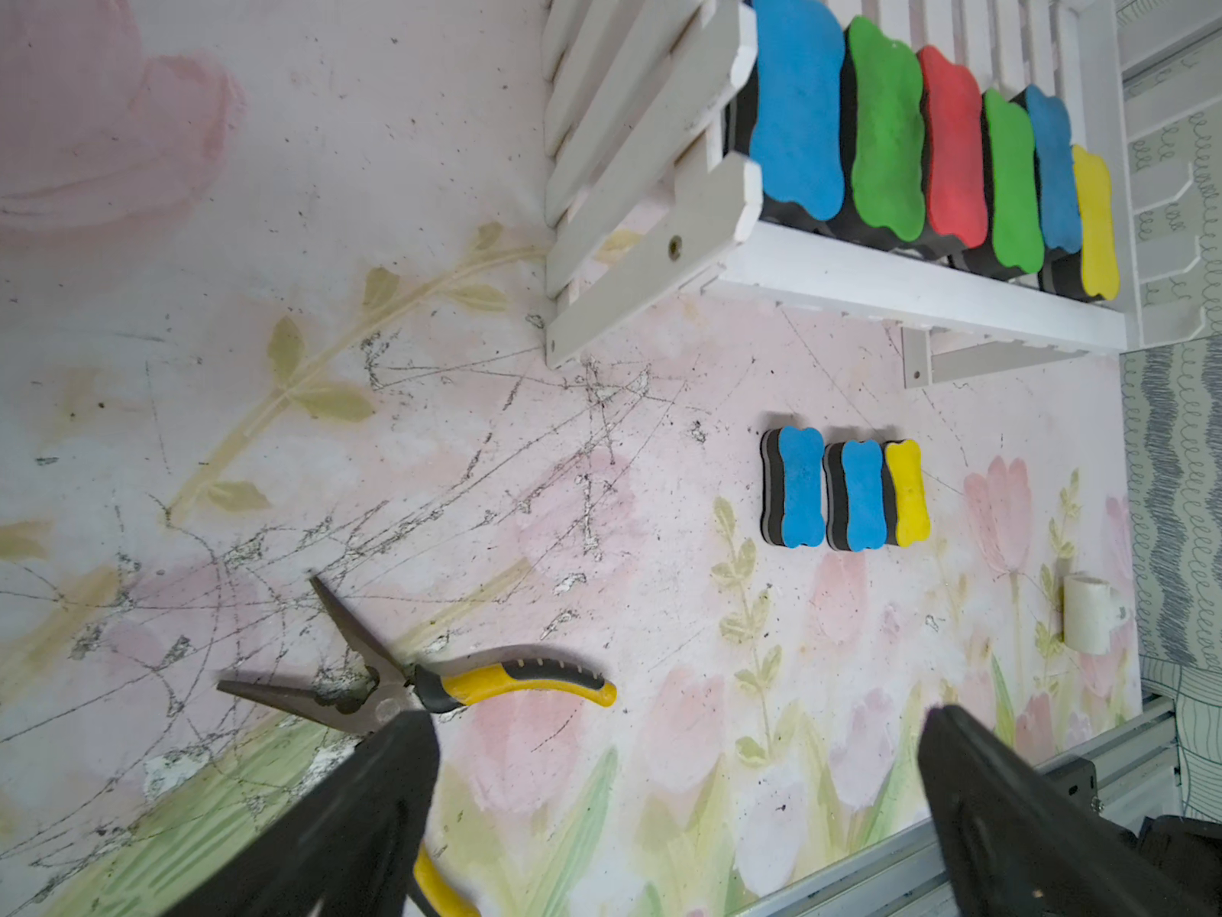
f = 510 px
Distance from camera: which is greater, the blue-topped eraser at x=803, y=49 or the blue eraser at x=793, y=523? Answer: the blue eraser
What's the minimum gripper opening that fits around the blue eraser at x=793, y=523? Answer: 3.8 cm
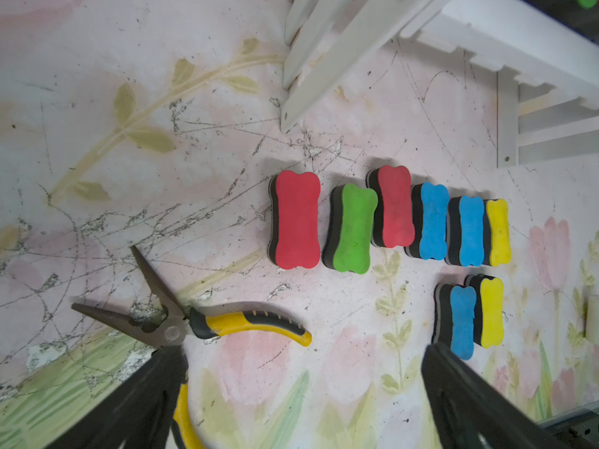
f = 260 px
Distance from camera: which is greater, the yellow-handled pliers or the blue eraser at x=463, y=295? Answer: the blue eraser
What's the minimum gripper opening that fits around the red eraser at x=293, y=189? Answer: 3.6 cm
